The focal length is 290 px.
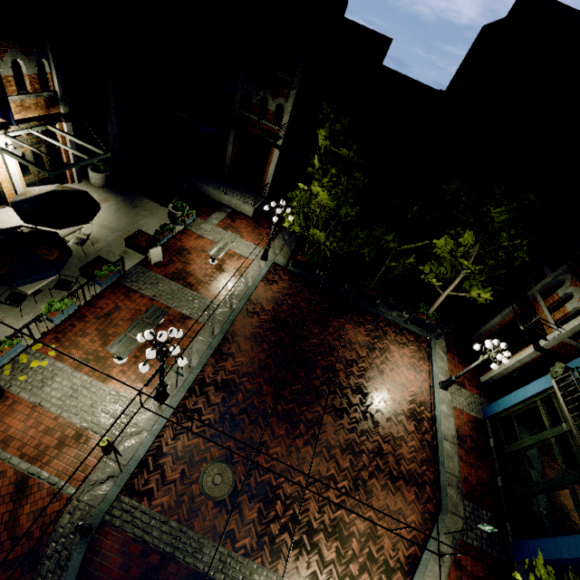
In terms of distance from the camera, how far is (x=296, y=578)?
303 inches

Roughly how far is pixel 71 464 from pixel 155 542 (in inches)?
119

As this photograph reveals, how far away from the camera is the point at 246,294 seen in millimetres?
13852

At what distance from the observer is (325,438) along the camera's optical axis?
34.4 ft

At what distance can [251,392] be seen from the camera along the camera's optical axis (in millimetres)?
10773

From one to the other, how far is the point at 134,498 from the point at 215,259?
9.83 meters

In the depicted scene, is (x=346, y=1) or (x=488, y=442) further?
(x=346, y=1)

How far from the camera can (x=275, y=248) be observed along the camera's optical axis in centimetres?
1702

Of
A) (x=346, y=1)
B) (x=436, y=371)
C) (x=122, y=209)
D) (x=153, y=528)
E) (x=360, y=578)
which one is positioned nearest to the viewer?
(x=153, y=528)

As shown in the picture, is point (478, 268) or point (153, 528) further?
point (478, 268)

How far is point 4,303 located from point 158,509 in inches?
317

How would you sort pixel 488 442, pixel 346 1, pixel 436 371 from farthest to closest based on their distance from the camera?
pixel 346 1 → pixel 436 371 → pixel 488 442

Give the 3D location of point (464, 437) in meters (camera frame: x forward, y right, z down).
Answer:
(12.20, 7.34, 6.20)

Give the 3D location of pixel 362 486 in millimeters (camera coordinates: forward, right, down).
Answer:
(9758, 2424, 6602)

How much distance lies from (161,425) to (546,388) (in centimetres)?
1392

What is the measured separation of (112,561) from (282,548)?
4212mm

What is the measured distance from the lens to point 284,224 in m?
14.3

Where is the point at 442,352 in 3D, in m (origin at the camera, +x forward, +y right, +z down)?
(15.34, 8.08, 3.33)

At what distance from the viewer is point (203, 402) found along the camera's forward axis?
10.0 meters

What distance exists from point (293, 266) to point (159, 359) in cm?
975

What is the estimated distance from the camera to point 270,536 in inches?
319

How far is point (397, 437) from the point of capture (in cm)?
1138
